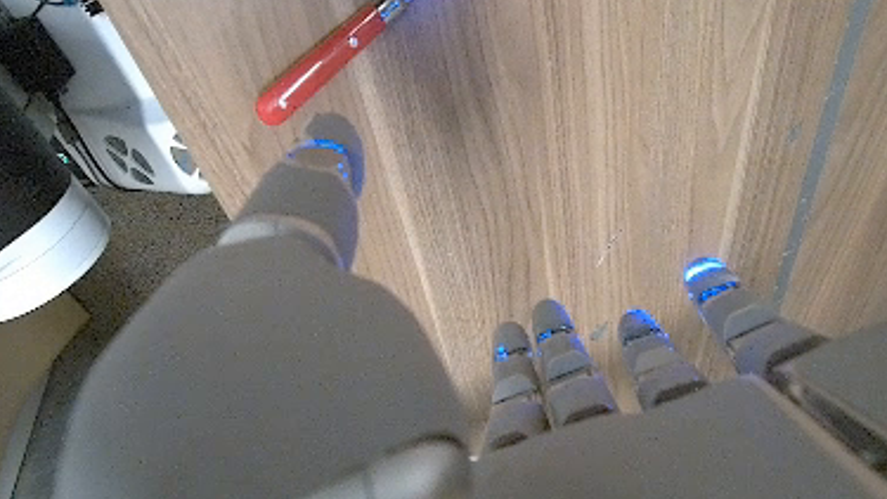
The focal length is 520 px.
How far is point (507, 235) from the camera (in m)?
0.421
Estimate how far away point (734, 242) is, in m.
0.505
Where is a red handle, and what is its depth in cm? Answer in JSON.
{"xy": [334, 53], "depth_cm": 29.0}
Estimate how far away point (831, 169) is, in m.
0.479
